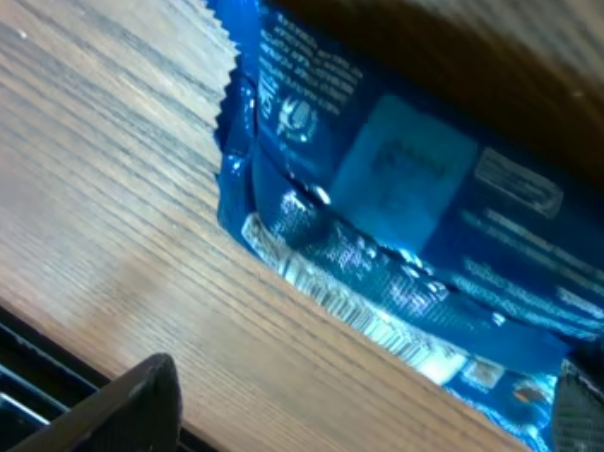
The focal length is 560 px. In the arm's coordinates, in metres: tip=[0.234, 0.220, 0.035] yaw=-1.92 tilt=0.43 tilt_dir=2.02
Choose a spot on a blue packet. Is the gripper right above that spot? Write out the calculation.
Blue packet: pixel (471, 254)
Going straight down, the gripper lands at: (388, 312)
Error right in the picture ≈ 0.013 m
Error up in the picture ≈ 0.016 m
Picture right, in the arm's axes = (cos(yaw), sin(yaw)) = (cos(-1.92), sin(-1.92)) = (-0.342, -0.940)
Picture up, in the arm's axes = (-sin(yaw), cos(yaw)) = (0.940, -0.342)
Move = error right × picture right + error up × picture up = 0.013 × (-0.342, -0.940) + 0.016 × (0.940, -0.342) = (0.011, -0.018) m
New position = tip + move = (0.234, 0.220) + (0.011, -0.018) = (0.245, 0.202) m
Distance to move = √(0.011² + (-0.018)²) = 0.021 m
Lined up (within 0.02 m)? 0.021 ≥ 0.02, so no
